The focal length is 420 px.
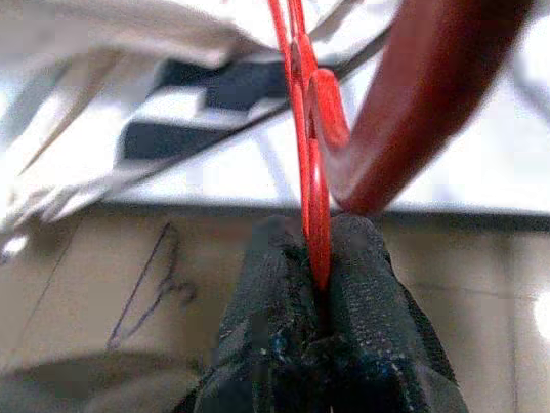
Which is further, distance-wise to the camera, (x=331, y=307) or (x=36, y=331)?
(x=36, y=331)

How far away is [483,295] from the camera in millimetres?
776

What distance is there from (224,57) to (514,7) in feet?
0.52

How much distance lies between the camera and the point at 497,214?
0.15 metres

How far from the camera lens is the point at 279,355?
0.186 feet

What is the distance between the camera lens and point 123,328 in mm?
945

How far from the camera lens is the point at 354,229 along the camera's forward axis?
3.10 inches

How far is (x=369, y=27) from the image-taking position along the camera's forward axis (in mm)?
184

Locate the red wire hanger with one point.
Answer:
[310, 174]

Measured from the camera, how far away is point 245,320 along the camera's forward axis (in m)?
0.06

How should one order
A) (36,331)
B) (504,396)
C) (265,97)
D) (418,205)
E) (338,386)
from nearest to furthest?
1. (338,386)
2. (418,205)
3. (265,97)
4. (504,396)
5. (36,331)

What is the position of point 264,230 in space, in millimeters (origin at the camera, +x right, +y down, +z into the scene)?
(-2, 5, 80)

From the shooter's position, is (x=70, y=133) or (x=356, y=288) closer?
(x=356, y=288)

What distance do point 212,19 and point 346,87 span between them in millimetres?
68

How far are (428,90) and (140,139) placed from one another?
0.554 ft

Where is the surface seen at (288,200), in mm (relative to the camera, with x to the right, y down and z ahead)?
(5, -2, 174)

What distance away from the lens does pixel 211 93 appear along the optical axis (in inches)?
7.31
